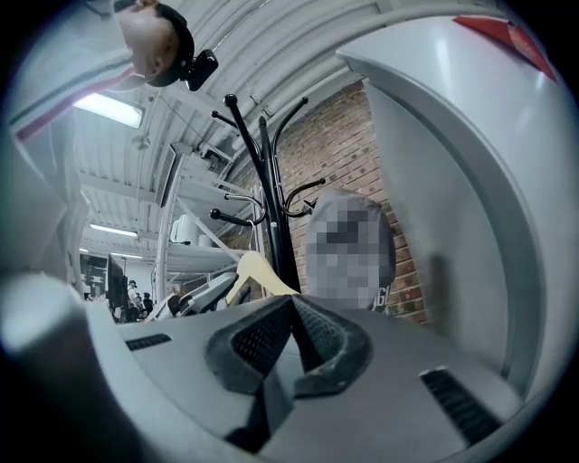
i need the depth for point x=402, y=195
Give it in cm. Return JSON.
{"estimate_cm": 31.6}

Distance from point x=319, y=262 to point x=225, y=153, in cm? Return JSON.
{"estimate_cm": 175.3}

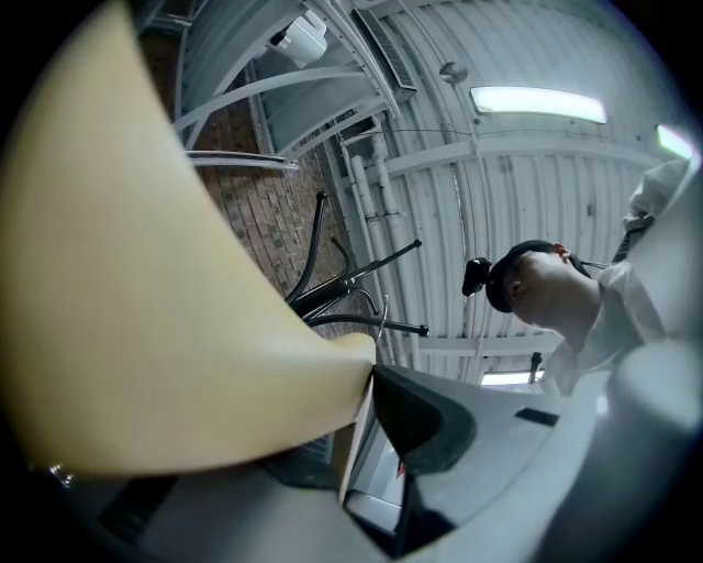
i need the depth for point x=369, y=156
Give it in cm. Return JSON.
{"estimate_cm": 123.5}

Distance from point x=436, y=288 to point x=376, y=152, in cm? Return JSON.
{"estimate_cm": 143.1}

